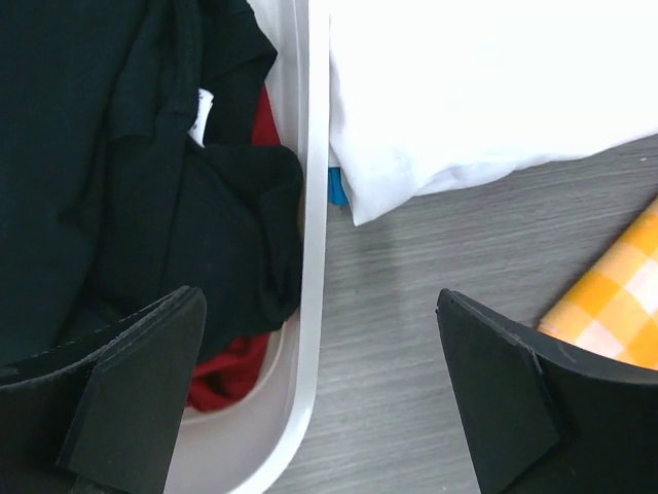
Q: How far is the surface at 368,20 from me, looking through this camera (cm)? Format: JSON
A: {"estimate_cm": 19.6}
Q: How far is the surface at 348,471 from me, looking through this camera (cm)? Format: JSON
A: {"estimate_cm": 24.2}
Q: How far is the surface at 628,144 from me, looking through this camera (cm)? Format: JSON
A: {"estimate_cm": 26.1}
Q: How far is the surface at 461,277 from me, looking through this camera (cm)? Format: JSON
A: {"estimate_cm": 25.0}
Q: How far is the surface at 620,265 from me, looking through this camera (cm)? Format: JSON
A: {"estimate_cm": 24.0}
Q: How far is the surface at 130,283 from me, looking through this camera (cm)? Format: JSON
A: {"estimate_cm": 19.4}
